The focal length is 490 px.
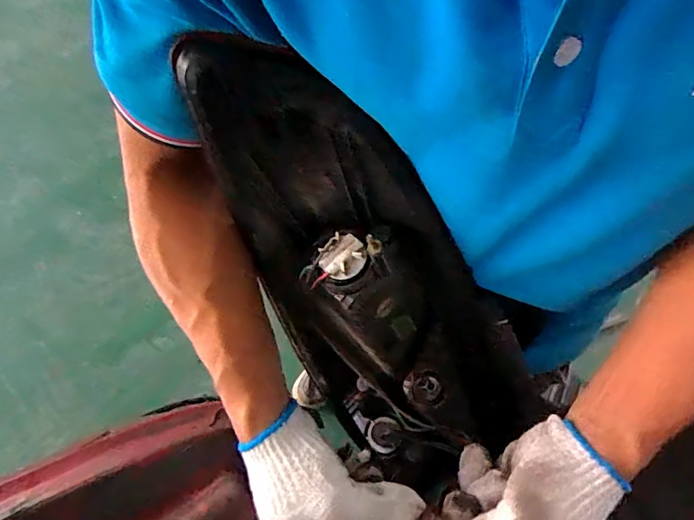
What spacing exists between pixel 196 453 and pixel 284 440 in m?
0.123

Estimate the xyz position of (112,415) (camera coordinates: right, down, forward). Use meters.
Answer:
(-0.605, 0.401, 1.265)

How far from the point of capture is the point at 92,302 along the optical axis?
152.4cm

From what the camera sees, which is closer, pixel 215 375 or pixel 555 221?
pixel 555 221

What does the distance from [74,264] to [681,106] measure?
164.5 cm

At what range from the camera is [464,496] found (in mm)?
356

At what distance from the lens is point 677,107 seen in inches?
7.97

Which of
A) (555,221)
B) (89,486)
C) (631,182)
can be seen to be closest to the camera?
(631,182)

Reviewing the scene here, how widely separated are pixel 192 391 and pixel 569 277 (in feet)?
4.273

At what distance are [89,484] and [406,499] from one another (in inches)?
9.73

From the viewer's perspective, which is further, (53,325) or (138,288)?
(138,288)

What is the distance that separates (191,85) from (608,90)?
0.205 meters

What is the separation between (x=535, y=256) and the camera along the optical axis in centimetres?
34.2

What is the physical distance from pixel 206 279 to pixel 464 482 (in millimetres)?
242

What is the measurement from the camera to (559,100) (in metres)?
0.210

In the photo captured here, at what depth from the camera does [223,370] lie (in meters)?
0.347

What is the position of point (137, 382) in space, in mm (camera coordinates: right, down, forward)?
(-566, 330, 1322)

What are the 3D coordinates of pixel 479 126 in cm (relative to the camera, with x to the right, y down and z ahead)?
(6.4, -6.4, 23.4)

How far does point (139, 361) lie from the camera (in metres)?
1.321

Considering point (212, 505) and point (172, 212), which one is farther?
point (212, 505)

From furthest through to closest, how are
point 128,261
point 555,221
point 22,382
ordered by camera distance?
point 128,261 > point 22,382 > point 555,221

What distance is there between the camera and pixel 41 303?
143.1 cm

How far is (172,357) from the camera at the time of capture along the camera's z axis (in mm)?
1402
